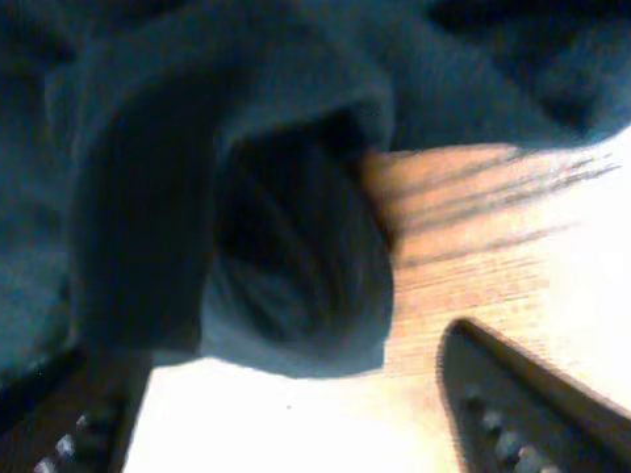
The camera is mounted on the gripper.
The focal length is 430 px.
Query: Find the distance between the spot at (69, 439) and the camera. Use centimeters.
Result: 7.0 cm.
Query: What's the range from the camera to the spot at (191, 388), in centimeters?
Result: 17.1 cm.
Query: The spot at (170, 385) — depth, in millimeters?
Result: 174 mm.
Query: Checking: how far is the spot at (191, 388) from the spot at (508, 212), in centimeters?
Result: 13.5 cm.
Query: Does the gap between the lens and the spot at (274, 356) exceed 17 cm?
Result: No.
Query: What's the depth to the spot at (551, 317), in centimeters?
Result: 11.3 cm.
